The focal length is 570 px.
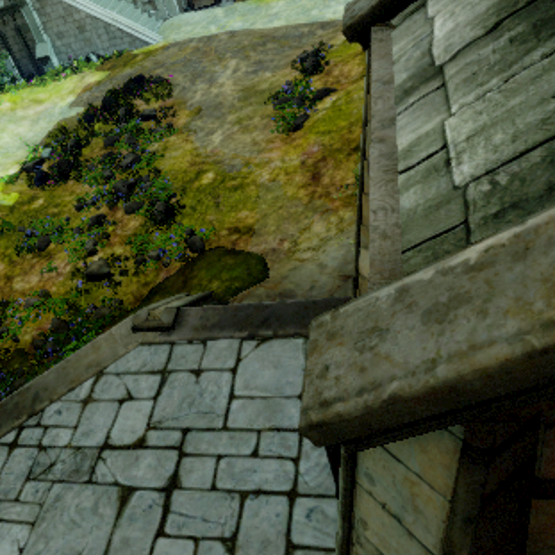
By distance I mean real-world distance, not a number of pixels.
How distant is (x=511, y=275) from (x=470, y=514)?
1007mm

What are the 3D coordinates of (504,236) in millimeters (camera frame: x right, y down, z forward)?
(780, -137, 2200)

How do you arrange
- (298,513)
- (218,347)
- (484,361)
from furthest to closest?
1. (218,347)
2. (298,513)
3. (484,361)

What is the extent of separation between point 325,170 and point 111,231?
16.9 ft

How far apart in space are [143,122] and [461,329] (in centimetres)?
1730

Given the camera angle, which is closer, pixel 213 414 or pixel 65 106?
pixel 213 414

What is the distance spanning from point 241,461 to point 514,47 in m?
5.01

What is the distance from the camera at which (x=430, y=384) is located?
1977mm

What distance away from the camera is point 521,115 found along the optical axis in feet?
9.92

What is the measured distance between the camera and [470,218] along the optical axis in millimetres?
2763

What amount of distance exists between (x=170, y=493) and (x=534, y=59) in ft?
18.2

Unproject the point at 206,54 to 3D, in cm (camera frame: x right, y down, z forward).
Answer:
(-274, -806, 2103)

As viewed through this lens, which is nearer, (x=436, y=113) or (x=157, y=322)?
(x=436, y=113)

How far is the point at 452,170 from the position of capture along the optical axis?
3.10 metres

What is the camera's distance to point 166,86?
1926 centimetres

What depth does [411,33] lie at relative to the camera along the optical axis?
4.73m

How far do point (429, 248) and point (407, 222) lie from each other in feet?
1.00

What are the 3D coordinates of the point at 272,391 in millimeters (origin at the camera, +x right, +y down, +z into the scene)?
(-113, 1493, 7397)

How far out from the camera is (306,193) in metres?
12.7

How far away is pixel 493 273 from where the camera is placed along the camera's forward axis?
2.11 m

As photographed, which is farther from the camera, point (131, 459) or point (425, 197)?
point (131, 459)

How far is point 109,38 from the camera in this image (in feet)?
77.5

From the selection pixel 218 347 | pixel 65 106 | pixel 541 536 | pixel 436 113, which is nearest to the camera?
pixel 541 536
